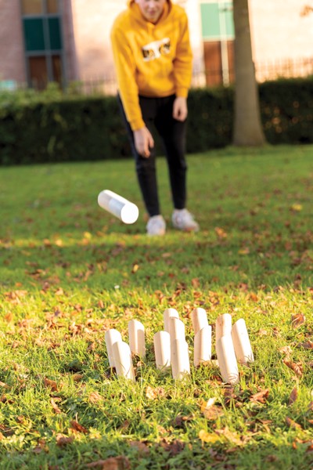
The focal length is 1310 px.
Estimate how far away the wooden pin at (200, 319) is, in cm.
570.2
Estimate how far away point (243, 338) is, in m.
5.404
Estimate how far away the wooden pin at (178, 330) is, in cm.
525.1
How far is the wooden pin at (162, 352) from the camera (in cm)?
533.8
